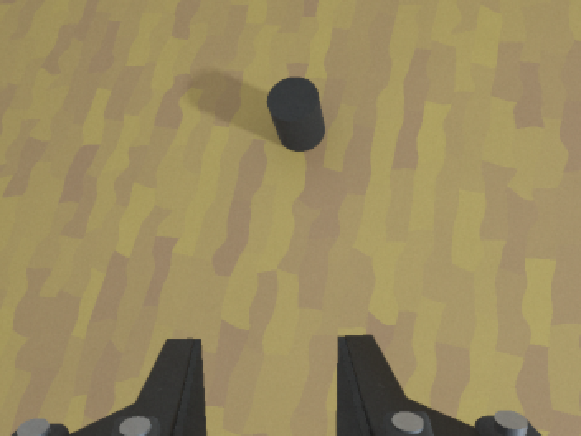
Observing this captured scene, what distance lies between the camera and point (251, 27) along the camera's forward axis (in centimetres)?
33.6

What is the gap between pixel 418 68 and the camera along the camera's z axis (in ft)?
1.009

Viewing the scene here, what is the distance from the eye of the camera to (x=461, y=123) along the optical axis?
292 millimetres

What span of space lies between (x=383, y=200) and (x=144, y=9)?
19.4 centimetres

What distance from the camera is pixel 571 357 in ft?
0.800

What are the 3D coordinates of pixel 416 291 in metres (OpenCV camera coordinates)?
(0.056, 0.033, 0.264)

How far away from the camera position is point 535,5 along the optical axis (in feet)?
1.019

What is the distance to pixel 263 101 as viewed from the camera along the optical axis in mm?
315

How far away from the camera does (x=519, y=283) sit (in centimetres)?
25.8

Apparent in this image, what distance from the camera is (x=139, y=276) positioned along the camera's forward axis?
0.288 m

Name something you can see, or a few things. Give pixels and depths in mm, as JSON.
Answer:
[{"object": "cylinder", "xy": [296, 113], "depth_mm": 274}]

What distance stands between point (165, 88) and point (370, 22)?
0.393ft

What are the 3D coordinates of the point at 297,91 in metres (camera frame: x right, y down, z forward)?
(0.003, -0.060, 0.278)
